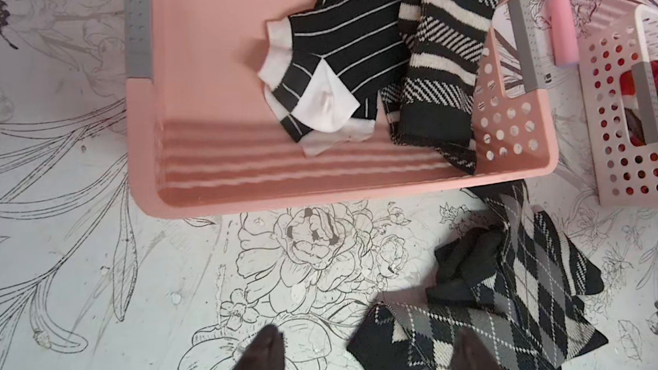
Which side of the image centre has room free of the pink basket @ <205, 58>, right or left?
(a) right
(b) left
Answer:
a
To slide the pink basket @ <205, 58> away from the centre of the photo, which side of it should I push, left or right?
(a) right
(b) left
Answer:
a
